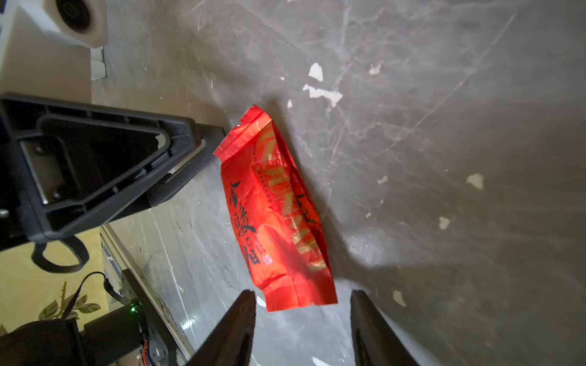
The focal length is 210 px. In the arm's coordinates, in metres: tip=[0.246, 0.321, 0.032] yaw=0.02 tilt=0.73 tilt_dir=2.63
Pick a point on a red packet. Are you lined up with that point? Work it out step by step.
Red packet: pixel (273, 214)
Where the gripper would land, going straight down: (318, 285)
Error right in the picture ~ -0.025 m
Error up in the picture ~ 0.033 m
Picture right, in the arm's axes = (cos(yaw), sin(yaw)) = (cos(0.02), sin(0.02)) = (1.000, 0.020)
Picture up, in the arm's axes = (-sin(yaw), cos(yaw)) = (-0.020, 1.000)
Move = error right * picture right + error up * picture up = -0.025 * (1.000, 0.020) + 0.033 * (-0.020, 1.000) = (-0.026, 0.033) m
Target = tip + move = (0.246, 0.321) + (-0.026, 0.033) = (0.220, 0.354) m
Distance to move = sqrt((-0.026)**2 + 0.033**2) = 0.042 m
Lined up (within 0.02 m)? 0.042 >= 0.02, so no
